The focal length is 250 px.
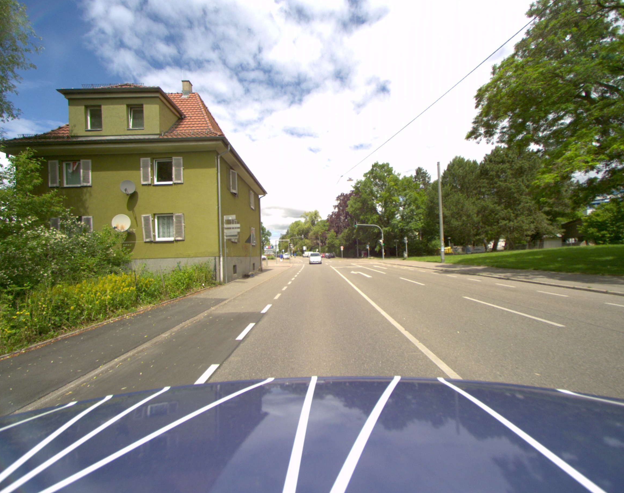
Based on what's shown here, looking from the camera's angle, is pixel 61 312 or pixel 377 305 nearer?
pixel 61 312

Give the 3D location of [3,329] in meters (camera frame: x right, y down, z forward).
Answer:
(-5.23, 1.41, 4.18)

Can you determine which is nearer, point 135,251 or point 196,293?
point 196,293

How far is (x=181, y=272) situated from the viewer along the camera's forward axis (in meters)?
9.72

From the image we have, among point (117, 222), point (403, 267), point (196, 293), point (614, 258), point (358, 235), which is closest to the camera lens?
point (196, 293)

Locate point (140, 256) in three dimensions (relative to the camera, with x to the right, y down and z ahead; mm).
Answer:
(-8225, 501, 11877)

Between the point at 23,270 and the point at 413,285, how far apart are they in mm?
12035

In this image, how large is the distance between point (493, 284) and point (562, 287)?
2.32 meters

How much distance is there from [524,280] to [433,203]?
3014 cm

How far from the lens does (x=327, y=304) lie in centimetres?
771

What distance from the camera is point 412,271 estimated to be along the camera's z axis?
59.2ft

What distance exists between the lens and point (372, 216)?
156ft

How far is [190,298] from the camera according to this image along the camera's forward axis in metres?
9.09

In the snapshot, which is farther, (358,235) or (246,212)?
(358,235)

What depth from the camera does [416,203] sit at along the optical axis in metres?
42.9

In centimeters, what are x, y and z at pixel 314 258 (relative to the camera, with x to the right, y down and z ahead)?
(39, 166, 3341)

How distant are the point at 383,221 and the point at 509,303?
4615 centimetres

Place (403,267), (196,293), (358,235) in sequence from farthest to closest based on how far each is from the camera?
(358,235) → (403,267) → (196,293)

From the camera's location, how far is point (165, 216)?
11956 millimetres

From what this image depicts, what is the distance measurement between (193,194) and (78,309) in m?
7.62

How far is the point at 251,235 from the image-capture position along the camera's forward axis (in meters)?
18.1

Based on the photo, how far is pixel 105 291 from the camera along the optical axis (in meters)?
6.25

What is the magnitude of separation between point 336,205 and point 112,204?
69575 millimetres
